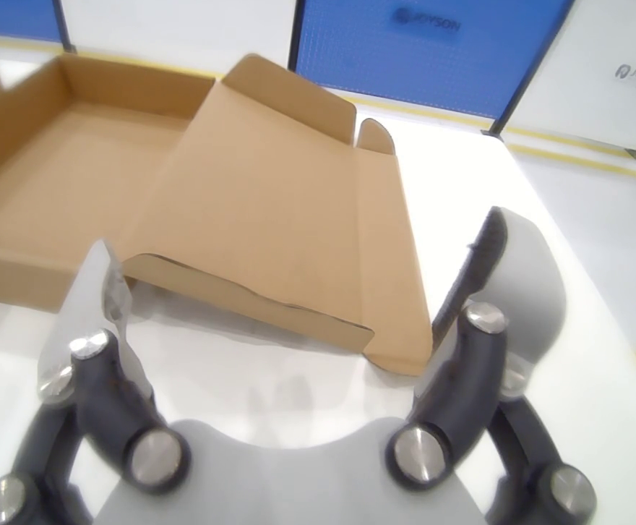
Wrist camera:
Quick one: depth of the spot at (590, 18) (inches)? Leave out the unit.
75.3
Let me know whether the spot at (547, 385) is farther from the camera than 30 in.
No
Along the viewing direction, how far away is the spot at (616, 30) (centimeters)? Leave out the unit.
195.8
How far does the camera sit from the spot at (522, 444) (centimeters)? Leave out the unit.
8.0
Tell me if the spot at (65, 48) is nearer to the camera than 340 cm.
Yes
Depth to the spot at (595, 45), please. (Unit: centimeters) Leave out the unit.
203.5
